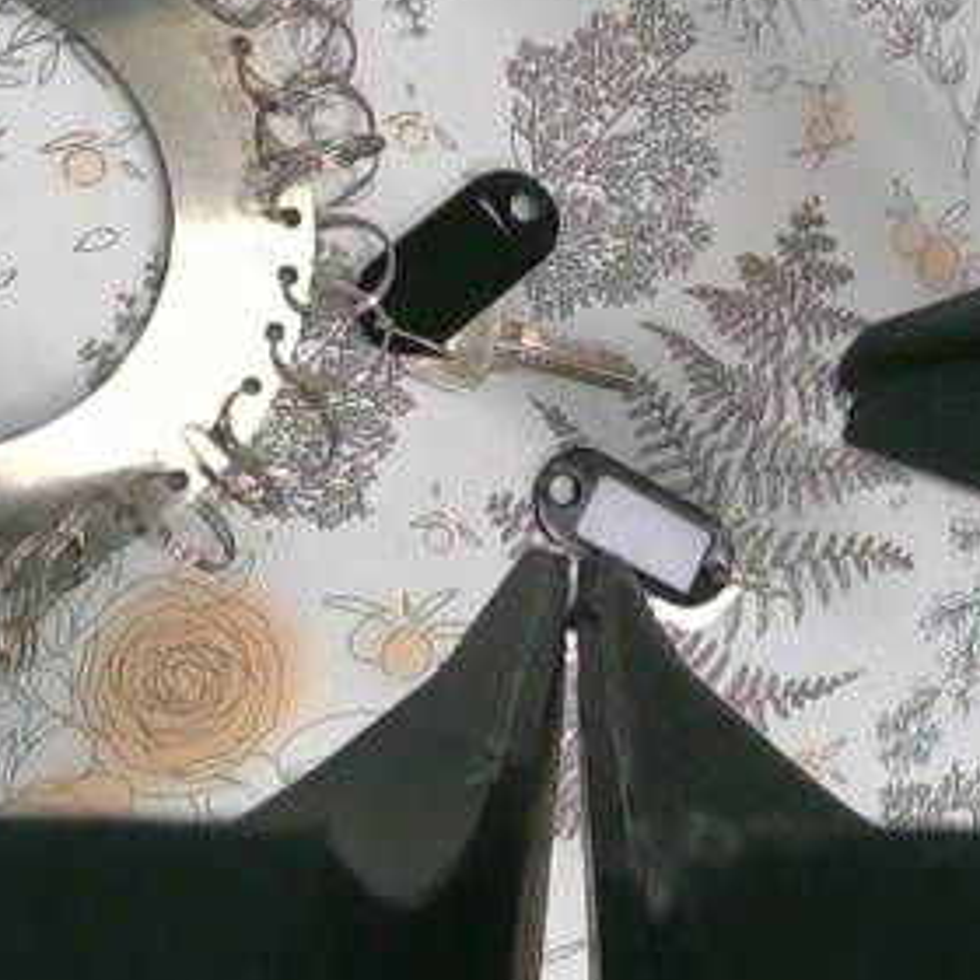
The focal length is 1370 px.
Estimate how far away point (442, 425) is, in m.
0.281
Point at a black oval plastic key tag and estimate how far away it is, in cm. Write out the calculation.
Location: (488, 236)
Edges: (425, 221), (492, 302)
Size in the image = sqrt((492 - 425)^2 + (302 - 221)^2) = 105 px
True size: about 2.1 cm
Depth = focal length * true size / size in the image = 1370 * 2.1 / 105 = 27.4 cm
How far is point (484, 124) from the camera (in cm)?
28.5
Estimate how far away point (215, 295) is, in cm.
26.2
